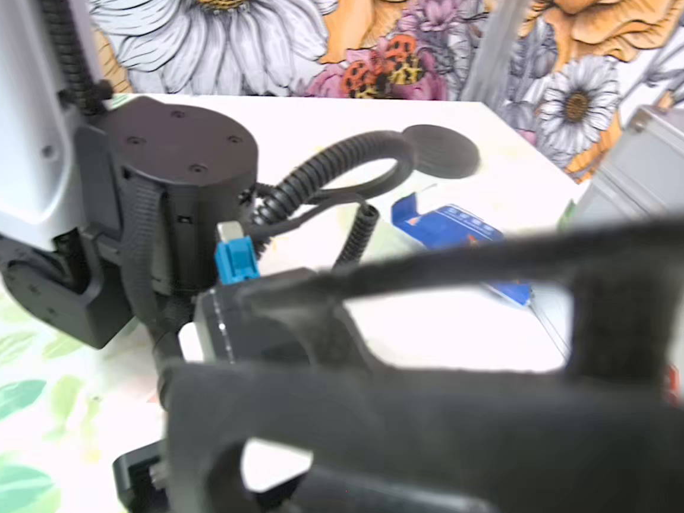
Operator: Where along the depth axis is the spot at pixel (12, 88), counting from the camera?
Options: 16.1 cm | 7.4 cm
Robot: 16.1 cm
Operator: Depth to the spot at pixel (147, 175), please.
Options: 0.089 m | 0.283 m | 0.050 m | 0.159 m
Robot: 0.159 m
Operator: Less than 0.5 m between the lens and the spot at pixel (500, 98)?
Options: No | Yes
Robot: No
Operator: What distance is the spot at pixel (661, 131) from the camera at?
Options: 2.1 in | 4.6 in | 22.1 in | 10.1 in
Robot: 10.1 in
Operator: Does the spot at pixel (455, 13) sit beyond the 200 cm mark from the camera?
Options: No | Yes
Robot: No
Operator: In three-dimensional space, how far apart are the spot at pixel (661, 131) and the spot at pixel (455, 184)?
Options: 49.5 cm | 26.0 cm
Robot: 26.0 cm
